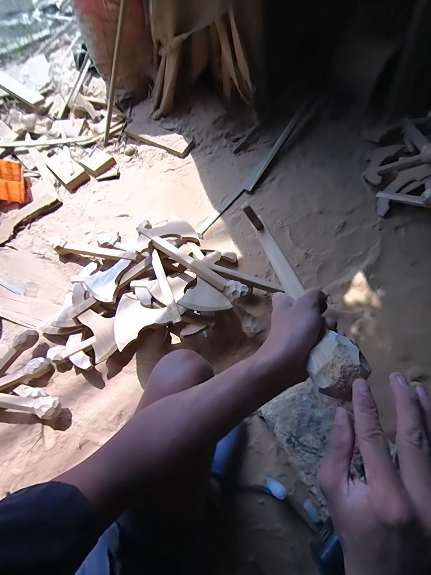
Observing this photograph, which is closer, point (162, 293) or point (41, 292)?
point (162, 293)

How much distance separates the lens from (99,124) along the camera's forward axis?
120.6 centimetres

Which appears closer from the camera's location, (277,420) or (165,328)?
(277,420)

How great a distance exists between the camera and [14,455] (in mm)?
666

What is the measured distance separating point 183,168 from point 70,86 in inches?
29.99

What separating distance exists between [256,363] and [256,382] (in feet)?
0.071

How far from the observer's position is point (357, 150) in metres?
1.074

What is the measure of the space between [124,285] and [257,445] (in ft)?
1.939

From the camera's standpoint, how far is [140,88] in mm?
1174

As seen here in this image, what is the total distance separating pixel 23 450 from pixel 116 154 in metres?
1.113

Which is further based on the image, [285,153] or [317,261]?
[285,153]

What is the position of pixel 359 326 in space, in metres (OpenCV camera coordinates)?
(0.456, 0.124, 0.793)

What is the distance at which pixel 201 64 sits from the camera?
3.390 ft

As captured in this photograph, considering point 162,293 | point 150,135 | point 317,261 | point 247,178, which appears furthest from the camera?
point 150,135

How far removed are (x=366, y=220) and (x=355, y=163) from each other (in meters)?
0.284

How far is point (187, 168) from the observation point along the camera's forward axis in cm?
105.3

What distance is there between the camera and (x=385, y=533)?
0.583 ft

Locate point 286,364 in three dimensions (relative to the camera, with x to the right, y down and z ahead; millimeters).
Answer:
(77, 84, 272)

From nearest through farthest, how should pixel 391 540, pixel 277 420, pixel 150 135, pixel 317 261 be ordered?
pixel 391 540
pixel 277 420
pixel 317 261
pixel 150 135

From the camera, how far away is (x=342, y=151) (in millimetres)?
1101

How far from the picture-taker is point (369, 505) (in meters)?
0.189

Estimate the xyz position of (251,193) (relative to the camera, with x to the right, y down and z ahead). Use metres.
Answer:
(0.141, -0.367, 0.977)

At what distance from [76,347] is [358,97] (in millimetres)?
1418
